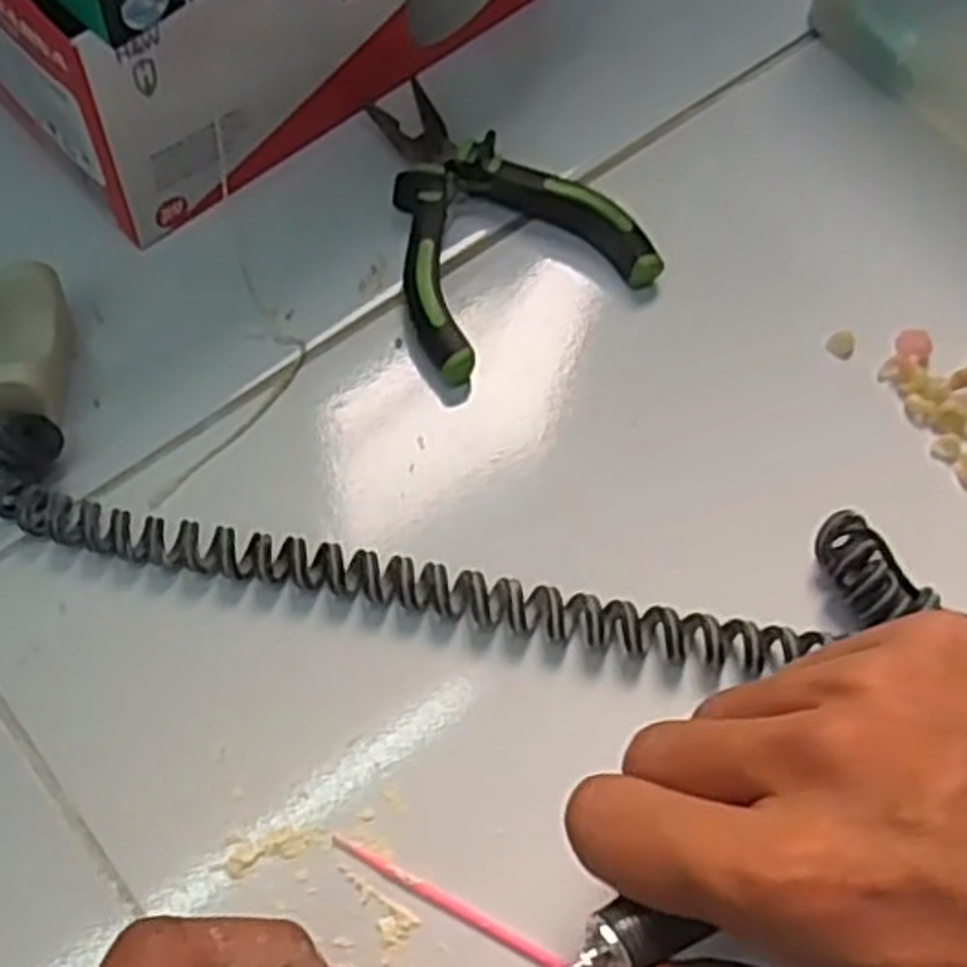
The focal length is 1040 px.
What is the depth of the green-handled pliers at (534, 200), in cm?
35.8
